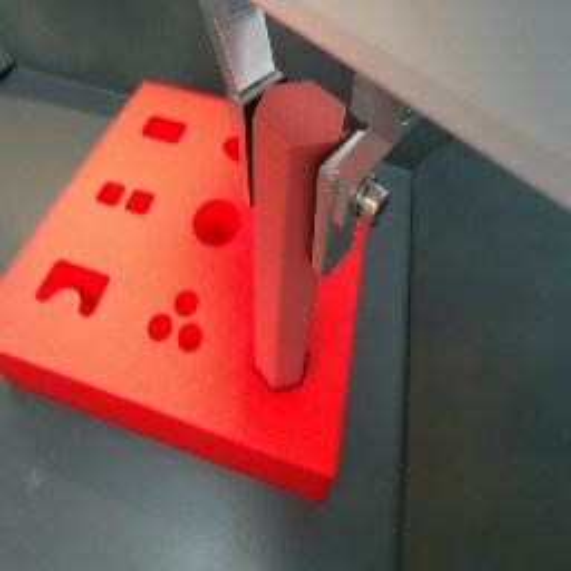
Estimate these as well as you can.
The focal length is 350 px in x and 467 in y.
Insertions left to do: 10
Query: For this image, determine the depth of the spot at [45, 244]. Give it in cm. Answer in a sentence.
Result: The camera is separated from the spot at [45, 244] by 24.5 centimeters.
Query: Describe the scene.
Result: A metal gripper holds a reddish six-sided bar upright at a bright red board with variously shaped holes. The board rests on a dark grey surface, and a pale panel crosses the top right corner.
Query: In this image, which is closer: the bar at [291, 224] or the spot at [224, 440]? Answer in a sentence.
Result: Of the bar at [291, 224] and the spot at [224, 440], nearest the camera position is the bar at [291, 224].
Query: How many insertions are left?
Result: There are 10 insertions left.
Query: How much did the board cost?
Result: I can't tell the board's price from the photo.
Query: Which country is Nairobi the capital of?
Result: Kenya
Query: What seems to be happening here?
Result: The gripper seems to be putting a peg into a matching hole or taking it out.
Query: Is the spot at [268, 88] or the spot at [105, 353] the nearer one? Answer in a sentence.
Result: Out of the spot at [268, 88] and the spot at [105, 353], closest to the camera is the spot at [268, 88].
